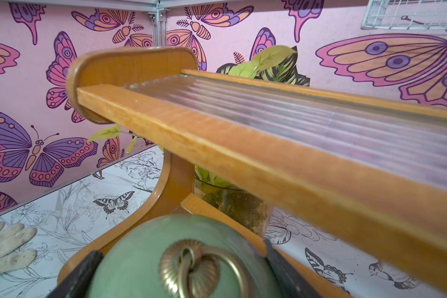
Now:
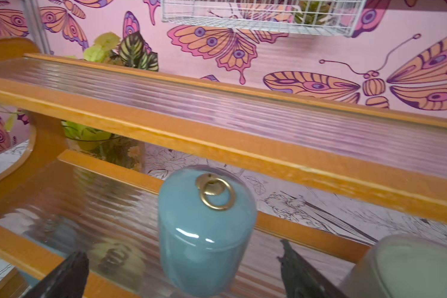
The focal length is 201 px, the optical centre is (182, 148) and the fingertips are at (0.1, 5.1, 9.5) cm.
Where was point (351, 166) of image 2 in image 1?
out of view
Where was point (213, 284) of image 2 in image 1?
out of view
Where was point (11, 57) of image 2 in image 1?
[169, 74]
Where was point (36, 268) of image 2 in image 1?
out of view
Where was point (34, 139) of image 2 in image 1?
[166, 179]
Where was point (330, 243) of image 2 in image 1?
out of view
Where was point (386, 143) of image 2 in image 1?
out of view
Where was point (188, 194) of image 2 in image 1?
out of view
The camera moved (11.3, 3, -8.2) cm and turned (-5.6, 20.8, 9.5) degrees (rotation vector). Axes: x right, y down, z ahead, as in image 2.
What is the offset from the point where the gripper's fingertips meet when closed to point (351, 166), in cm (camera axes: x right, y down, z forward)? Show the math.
Same point in image 1: out of view, so can't triangulate
Depth by eye ≈ 9.1 cm
Right of the camera = (x − centre x) × depth / focal length = (351 − 182) × 9.1 / 201 = 7.7 cm
Down from the camera = (y − centre y) × depth / focal length = (166 − 148) × 9.1 / 201 = 0.8 cm
Offset = (right, down, depth) − fingertips = (7.7, 0.8, 9.1) − (0.1, 5.1, 9.5) = (7.6, -4.3, -0.4) cm
Would closing now pinch that exact spot? no
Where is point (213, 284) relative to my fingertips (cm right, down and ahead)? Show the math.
Same point in image 1: out of view, so can't triangulate
Depth by eye ≈ 16.3 cm
Right of the camera ≈ 2.5 cm
Down from the camera ≈ 10.3 cm
Offset = (right, down, depth) − fingertips = (2.5, 10.3, 16.3) − (0.1, 5.1, 9.5) = (2.4, 5.2, 6.8) cm
Would closing now pinch that exact spot? no
